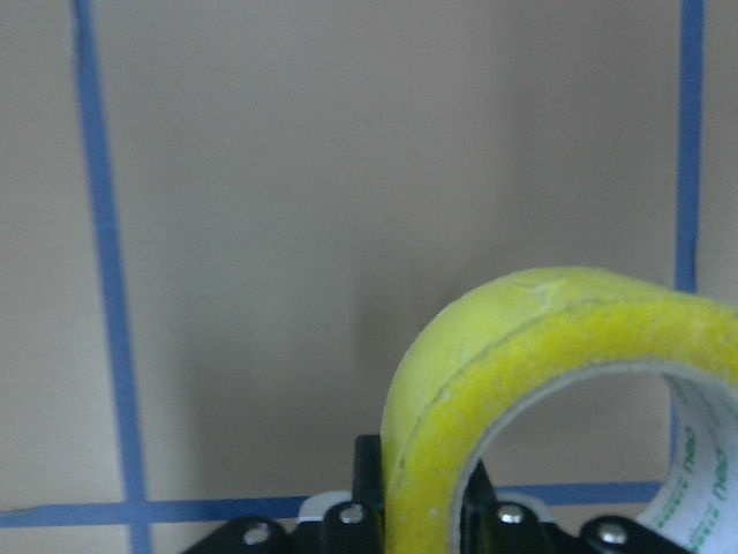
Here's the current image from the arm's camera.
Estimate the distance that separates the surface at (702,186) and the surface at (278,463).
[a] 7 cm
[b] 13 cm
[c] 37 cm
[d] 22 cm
d
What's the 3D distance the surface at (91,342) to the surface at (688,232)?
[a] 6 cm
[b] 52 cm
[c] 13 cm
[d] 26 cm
d
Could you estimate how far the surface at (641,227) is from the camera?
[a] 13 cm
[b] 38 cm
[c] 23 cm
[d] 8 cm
c
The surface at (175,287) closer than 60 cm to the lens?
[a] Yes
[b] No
a
